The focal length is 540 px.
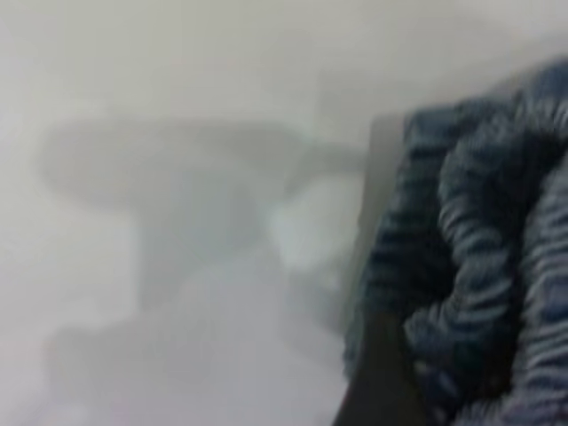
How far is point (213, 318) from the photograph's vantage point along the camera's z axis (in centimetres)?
19.9

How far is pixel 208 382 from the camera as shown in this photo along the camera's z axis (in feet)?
0.652

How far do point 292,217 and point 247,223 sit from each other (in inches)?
0.68

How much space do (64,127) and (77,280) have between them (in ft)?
0.177

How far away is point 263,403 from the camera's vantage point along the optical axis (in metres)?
0.203

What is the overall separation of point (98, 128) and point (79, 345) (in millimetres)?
78

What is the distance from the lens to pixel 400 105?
0.211 m

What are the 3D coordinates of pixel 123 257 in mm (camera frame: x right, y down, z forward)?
(-59, 14, 193)

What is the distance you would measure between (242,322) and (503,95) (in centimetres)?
13.5

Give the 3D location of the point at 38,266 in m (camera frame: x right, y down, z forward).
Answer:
(-0.089, 0.017, 0.194)

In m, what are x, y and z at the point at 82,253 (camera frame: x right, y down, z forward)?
(-0.072, 0.012, 0.191)

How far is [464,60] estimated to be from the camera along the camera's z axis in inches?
8.52

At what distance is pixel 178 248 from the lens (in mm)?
197

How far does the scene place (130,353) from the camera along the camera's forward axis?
0.194m

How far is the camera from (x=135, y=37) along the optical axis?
19.2 cm

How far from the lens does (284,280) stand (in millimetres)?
204

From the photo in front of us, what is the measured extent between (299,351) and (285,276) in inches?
1.14

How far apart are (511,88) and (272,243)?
0.114m
